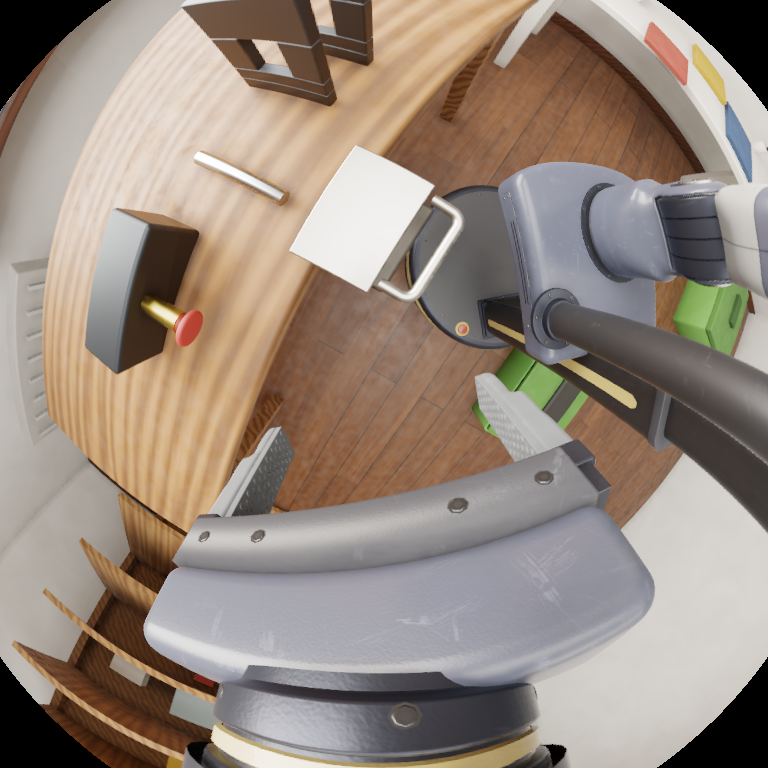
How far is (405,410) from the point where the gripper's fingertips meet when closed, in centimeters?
115.8

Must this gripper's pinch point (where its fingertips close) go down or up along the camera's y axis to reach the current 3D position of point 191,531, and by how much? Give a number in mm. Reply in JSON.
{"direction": "down", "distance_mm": 27}

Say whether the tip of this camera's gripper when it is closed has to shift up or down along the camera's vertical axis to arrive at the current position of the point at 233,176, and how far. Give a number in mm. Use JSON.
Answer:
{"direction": "up", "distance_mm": 304}

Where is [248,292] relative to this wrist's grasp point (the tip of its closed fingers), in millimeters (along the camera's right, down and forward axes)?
(-192, -150, 208)

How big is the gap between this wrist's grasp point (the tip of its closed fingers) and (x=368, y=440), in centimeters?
123.5

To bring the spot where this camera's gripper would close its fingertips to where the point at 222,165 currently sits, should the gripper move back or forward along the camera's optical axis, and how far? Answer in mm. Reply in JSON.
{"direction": "forward", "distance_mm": 114}

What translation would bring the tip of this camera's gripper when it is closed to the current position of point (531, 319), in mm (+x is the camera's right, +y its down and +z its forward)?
(204, -107, 191)

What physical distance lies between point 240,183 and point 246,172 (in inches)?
0.69

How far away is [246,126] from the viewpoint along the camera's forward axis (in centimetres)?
26.3

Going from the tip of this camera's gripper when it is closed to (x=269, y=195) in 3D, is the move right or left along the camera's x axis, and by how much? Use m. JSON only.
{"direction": "left", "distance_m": 0.147}

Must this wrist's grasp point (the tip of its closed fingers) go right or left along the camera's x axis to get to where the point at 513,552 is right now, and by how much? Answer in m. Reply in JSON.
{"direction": "right", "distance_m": 0.026}

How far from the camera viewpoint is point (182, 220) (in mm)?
312

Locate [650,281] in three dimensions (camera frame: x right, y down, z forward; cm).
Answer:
(46.4, -17.9, 31.6)

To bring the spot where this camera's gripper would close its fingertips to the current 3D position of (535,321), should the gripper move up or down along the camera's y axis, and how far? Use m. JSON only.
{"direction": "up", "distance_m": 0.104}

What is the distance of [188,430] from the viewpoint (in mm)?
446

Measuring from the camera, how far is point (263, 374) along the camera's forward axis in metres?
0.423

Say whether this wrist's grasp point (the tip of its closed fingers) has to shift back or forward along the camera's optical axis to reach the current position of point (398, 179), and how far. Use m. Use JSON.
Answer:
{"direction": "forward", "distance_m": 0.067}

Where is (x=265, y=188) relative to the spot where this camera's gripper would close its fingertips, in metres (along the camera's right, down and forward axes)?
(-0.153, -0.275, 0.134)

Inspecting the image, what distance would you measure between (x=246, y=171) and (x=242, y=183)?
0.74 inches

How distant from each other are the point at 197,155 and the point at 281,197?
0.575 feet
